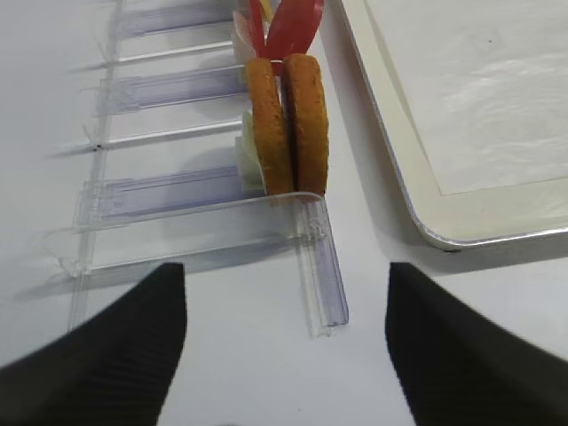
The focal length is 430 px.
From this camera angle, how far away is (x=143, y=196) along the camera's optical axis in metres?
0.34

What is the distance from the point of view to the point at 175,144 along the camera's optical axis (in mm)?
369

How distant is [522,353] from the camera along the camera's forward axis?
7.3 centimetres

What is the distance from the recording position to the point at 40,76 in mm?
432

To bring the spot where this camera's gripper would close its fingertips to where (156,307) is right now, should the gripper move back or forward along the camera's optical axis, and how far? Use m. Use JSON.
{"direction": "back", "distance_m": 0.025}

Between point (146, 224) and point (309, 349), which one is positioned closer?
point (309, 349)

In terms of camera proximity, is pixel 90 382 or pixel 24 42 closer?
pixel 90 382

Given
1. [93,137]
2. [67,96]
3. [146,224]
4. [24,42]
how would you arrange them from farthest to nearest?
[24,42] → [67,96] → [93,137] → [146,224]

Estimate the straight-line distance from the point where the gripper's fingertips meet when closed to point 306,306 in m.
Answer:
0.17

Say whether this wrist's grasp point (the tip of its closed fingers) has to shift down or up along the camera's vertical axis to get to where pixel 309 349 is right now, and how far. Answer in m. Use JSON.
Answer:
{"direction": "down", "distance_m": 0.068}

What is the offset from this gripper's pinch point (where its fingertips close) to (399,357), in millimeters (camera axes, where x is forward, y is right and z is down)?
(-13, 27, 13)

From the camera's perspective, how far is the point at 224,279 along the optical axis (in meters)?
0.30

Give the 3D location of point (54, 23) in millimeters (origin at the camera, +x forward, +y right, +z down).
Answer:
(479, -252, -185)

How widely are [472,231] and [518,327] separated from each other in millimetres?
67

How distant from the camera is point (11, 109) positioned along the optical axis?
0.41m

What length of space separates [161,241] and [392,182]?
0.583 feet

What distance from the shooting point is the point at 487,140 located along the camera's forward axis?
1.117ft

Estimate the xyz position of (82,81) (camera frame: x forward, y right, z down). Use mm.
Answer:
(423, -196, -108)

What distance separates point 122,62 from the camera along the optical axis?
17.06 inches

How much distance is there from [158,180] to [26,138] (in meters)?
0.14

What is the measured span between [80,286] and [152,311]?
0.798 ft

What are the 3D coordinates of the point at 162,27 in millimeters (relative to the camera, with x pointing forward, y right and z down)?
(459, -128, -174)

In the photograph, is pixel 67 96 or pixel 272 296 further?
pixel 67 96

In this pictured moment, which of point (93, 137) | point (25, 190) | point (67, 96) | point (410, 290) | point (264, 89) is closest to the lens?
point (410, 290)

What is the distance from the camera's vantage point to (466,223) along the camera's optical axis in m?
0.30

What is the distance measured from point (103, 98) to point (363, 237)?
0.898ft

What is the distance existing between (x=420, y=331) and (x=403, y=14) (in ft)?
1.33
